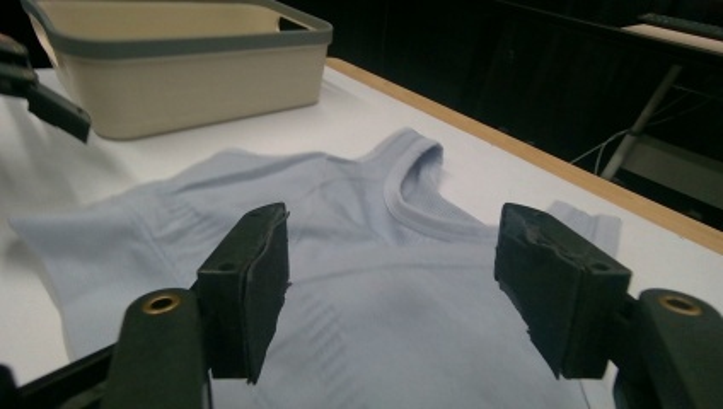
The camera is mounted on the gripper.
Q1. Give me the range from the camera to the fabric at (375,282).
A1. 0.190 metres

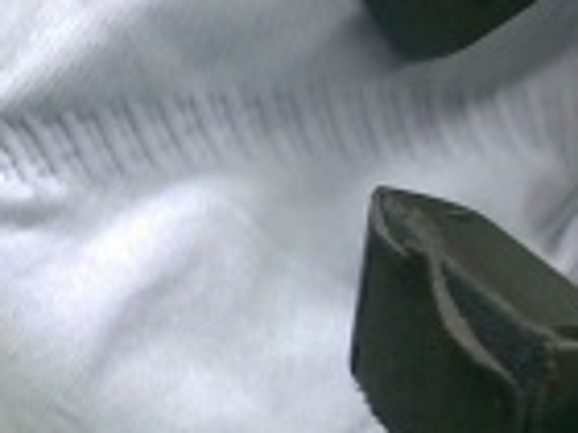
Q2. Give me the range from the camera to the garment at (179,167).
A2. 0.173 metres

